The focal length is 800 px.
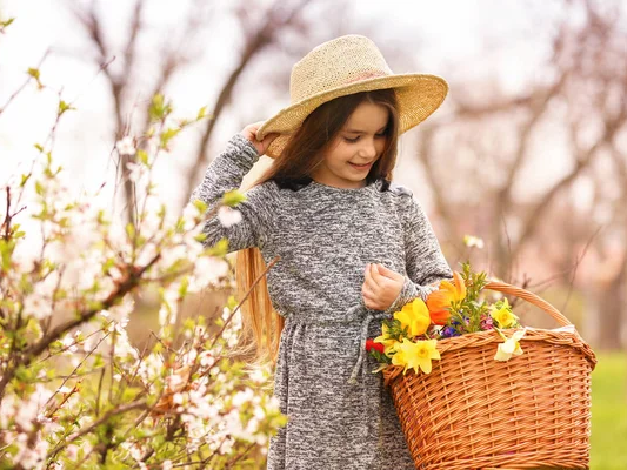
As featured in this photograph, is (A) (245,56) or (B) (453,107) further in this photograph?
(B) (453,107)

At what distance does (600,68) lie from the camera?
8271mm

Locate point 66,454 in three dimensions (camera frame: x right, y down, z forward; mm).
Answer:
(-517, 459, 1664)

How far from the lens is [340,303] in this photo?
2342 millimetres

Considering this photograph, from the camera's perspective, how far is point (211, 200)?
7.63ft

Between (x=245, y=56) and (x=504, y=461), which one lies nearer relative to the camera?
(x=504, y=461)

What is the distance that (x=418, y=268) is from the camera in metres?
2.60

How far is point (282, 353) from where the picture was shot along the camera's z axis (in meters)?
2.43

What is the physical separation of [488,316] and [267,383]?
1.02m

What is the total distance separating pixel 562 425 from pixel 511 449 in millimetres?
155

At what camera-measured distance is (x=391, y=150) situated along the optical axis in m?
2.58

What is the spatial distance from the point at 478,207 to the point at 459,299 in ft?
33.3

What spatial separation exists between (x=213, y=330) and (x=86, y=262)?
67.2 inches

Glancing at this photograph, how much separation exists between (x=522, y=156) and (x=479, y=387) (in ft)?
26.8

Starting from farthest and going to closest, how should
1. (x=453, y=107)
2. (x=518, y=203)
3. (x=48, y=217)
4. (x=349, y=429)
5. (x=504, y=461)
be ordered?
1. (x=518, y=203)
2. (x=453, y=107)
3. (x=349, y=429)
4. (x=504, y=461)
5. (x=48, y=217)

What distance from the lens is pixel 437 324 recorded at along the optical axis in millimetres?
2146

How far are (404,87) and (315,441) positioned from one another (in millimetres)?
1142

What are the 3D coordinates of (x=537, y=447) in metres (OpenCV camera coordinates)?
(0.55, 0.52, 1.96)

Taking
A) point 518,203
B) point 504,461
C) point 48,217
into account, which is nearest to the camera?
point 48,217

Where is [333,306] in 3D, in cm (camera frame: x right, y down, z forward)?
(6, 21, 234)

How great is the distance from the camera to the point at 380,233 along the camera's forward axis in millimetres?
2469

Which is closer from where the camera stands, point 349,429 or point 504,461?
point 504,461

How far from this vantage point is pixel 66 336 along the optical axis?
2030mm
